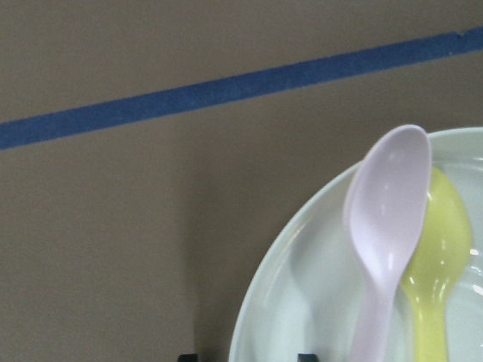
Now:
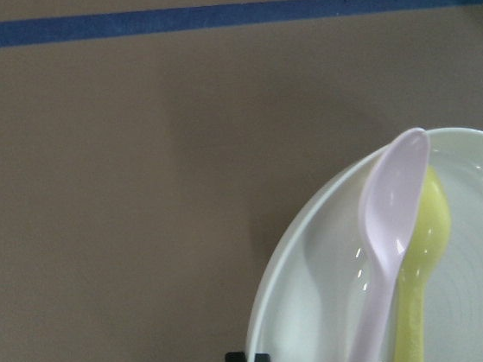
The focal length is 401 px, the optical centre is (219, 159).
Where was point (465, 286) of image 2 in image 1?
out of view
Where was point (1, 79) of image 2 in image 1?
[76, 167]
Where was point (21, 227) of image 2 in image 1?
[99, 320]
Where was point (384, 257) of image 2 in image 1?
moved
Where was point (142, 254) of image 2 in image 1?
[227, 350]
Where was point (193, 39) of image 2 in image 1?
[274, 104]
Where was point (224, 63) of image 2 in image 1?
[312, 127]
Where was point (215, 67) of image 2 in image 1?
[302, 133]
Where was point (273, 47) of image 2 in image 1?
[370, 102]
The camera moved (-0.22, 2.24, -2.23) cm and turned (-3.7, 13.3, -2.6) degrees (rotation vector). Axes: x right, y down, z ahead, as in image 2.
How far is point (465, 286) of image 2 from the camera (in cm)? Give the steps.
Match in image 1: out of view, so can't triangulate
Estimated depth ≈ 20.0 cm
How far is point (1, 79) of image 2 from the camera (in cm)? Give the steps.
Match in image 1: (76, 167)
Lens distortion: small
With the camera's turn undone = (76, 167) rotated by (3.7, -13.3, 2.6) degrees = (-41, 131)
Disparity in y = 131 − 79 = 52 px
Pixels from centre = 131 − 159 = -28 px
Depth = (focal length × move down − pixels from centre × move ahead) ÷ disparity = (401 × 2.24 − (-28) × (-2.23)) ÷ 52 = (898.24 − 62.44) ÷ 52 = 835.8 ÷ 52 = 16.1 cm
